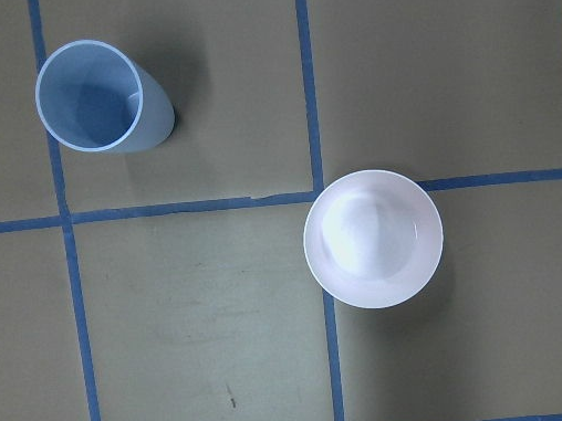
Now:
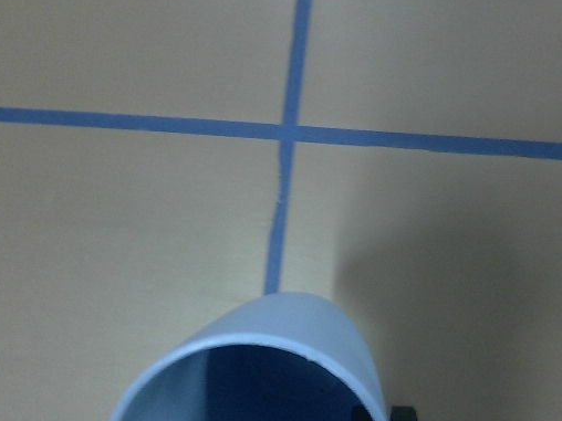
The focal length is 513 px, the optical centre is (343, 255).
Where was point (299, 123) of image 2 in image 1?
out of view
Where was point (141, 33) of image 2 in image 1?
out of view
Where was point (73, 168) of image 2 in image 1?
out of view
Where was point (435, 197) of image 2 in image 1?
out of view
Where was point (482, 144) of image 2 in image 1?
out of view
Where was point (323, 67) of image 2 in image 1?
out of view
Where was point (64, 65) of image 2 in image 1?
out of view
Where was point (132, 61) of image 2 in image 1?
out of view
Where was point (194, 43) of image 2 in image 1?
out of view
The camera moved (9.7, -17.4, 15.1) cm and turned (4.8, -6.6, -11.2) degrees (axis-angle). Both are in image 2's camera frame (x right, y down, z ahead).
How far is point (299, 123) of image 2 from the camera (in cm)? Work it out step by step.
Same point in image 1: out of view, so can't triangulate
Depth by eye ≈ 31.5 cm
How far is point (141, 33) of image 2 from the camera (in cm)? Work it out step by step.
Same point in image 1: out of view, so can't triangulate
Depth by eye ≈ 32.6 cm
